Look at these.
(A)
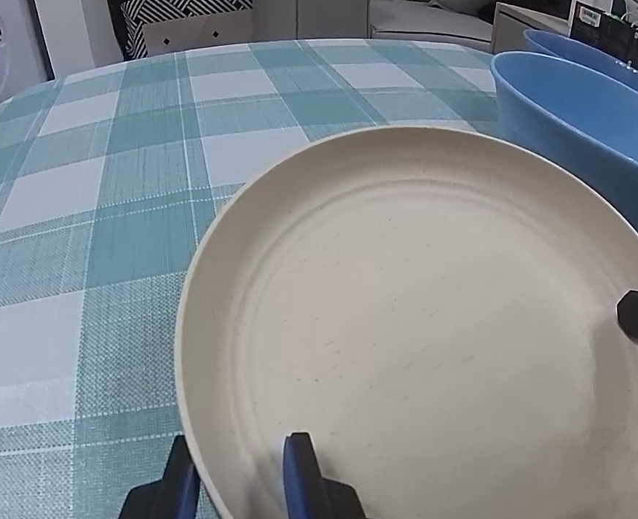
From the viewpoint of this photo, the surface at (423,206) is 195 mm away.
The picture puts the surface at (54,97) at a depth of 420 mm.
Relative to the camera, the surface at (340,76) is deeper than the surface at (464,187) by 236 mm.
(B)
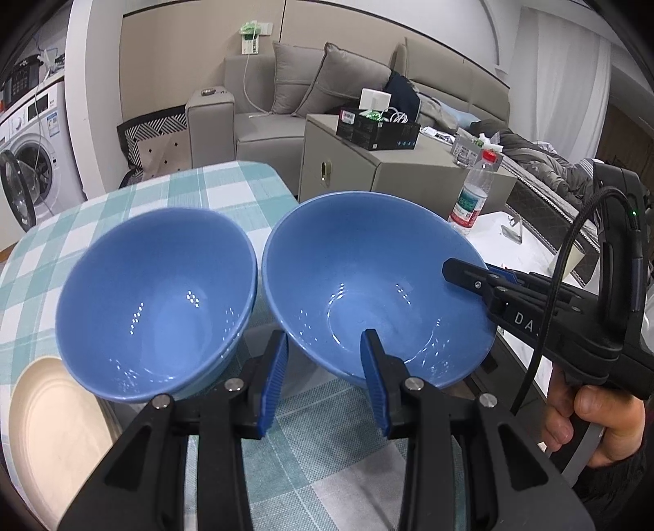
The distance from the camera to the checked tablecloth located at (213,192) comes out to 389 mm.
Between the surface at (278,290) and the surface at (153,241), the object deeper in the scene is the surface at (153,241).
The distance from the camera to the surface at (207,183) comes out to 409 mm.
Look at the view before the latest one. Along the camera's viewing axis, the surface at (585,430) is 142 mm out.
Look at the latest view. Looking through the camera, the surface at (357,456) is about 159 mm away.
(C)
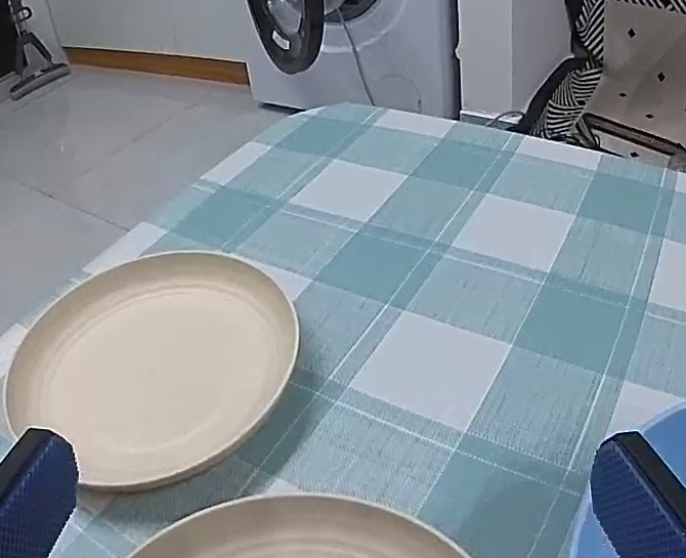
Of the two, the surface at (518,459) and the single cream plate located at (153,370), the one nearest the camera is the surface at (518,459).
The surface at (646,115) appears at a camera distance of 1505 mm.
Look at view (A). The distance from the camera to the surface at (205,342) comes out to 130 mm.
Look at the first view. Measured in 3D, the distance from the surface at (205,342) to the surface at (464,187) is 137 mm.
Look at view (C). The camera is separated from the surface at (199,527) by 279 mm.
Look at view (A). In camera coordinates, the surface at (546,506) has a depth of 124 mm.
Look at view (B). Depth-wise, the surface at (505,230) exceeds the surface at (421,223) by 438 mm.
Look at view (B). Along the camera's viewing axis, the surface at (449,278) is 177 mm out.
